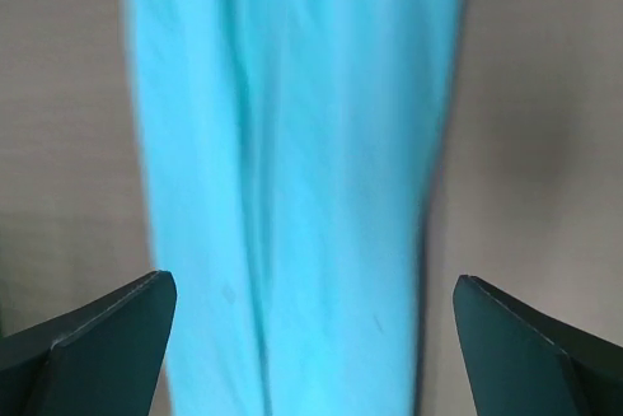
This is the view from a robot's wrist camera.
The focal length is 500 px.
Which direction, left or right, aligns the end effector with the blue cloth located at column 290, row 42?

Left.

9cm forward along the gripper axis — would that still leave it short of the blue cloth?

Yes.

